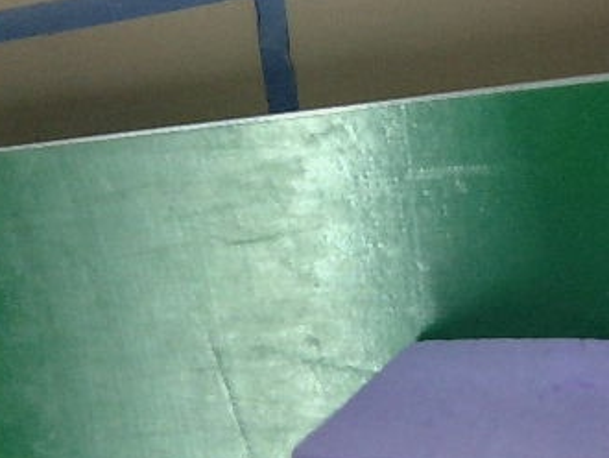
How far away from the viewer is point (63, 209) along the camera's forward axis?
205 millimetres

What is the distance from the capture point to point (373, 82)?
0.793ft

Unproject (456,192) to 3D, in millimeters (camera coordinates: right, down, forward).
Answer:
(30, -7, 166)

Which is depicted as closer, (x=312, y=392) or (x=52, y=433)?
(x=312, y=392)

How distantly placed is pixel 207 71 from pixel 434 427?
157 mm

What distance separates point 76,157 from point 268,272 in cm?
5.3

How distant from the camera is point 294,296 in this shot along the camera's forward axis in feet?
0.605

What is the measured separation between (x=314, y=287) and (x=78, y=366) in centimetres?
6.7

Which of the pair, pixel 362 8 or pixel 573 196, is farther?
pixel 362 8

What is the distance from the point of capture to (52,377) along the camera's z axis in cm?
21.5

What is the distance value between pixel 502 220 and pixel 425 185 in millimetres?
17

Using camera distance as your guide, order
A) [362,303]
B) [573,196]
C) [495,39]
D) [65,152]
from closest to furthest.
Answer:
1. [573,196]
2. [362,303]
3. [65,152]
4. [495,39]

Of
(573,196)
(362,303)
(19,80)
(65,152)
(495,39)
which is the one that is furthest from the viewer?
(19,80)

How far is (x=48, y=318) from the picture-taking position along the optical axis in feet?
0.696

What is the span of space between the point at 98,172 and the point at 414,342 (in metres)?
0.081

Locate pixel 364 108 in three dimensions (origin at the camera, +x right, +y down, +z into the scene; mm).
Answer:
(12, -24, 171)

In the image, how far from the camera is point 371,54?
0.241m

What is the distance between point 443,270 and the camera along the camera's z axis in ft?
0.556

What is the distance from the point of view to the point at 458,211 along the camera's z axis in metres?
0.166

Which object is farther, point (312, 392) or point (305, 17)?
point (305, 17)

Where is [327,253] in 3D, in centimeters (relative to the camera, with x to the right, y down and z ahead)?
(0.5, 0.5, 17.9)

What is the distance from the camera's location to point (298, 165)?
0.179 m
